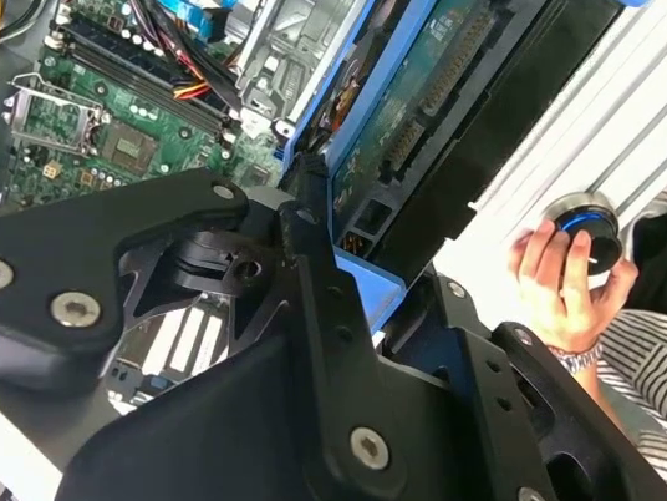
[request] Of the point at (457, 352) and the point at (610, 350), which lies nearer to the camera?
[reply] point at (457, 352)
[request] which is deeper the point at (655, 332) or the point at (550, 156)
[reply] point at (655, 332)
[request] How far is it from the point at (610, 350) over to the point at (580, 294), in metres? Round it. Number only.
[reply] 0.38
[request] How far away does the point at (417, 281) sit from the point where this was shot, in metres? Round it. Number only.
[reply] 0.13
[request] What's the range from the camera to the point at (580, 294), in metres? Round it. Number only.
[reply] 0.44
